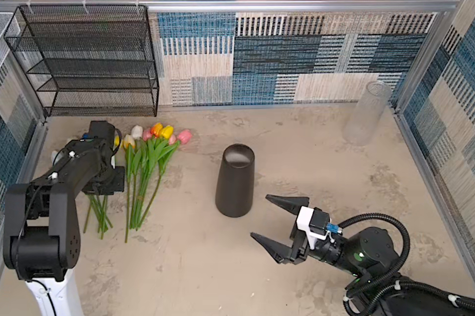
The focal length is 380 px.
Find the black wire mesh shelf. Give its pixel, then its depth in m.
(80, 65), 1.139 m
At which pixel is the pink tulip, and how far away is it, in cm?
(184, 137), 112.8 cm
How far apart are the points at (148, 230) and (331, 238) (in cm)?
49.6
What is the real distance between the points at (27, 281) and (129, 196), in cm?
47.9
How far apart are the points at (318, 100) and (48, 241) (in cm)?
101.0
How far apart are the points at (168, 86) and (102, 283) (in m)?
0.625
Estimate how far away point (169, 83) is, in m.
1.200
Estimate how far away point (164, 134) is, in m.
1.092
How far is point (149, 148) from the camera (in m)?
1.072
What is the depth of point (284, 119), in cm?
121.4
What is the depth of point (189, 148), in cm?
113.8
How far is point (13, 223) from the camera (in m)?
1.125
